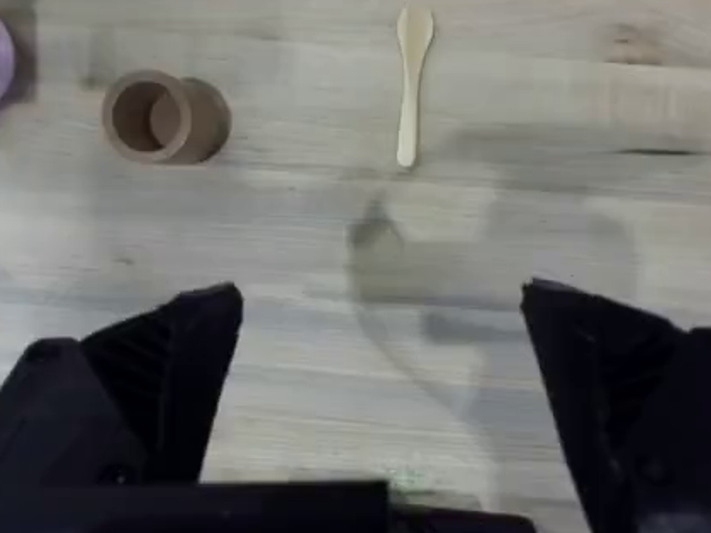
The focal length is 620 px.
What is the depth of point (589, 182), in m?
0.435
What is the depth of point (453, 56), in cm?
43.0
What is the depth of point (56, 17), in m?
0.440
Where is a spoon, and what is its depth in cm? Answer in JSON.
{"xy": [409, 58], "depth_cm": 42.9}
